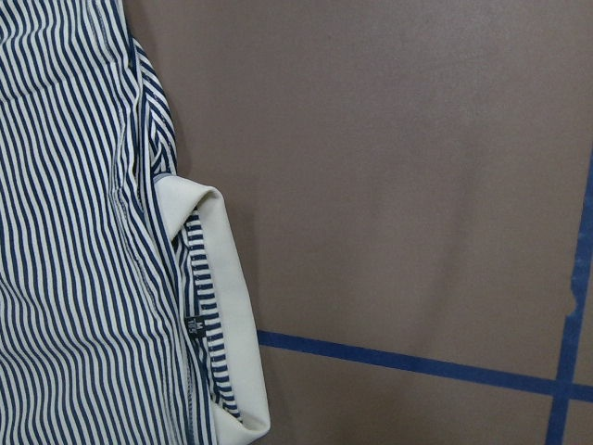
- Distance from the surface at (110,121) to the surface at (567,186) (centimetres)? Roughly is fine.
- Looks like 30 cm.
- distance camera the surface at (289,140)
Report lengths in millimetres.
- Approximately 281 mm.
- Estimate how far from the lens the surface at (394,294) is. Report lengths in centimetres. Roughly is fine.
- It's about 27 cm away.
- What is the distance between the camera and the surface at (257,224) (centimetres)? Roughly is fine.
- Depth: 28 cm.
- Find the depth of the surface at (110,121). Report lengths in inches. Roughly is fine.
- Somewhere near 11 in.
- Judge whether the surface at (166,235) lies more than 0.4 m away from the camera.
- No
